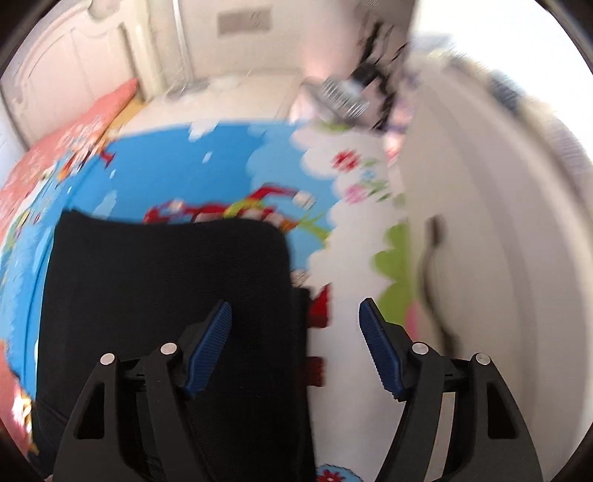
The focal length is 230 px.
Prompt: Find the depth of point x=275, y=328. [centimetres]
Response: It's roughly 12.7 centimetres from the lens.

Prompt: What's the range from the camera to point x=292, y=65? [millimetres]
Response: 578 millimetres, roughly.

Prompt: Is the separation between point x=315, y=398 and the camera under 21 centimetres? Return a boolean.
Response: true

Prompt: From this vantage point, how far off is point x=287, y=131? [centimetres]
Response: Depth: 33.6 centimetres.

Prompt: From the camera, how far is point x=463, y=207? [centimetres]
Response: About 13.2 centimetres from the camera.

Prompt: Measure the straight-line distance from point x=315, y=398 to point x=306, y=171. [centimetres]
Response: Just about 25.8 centimetres.

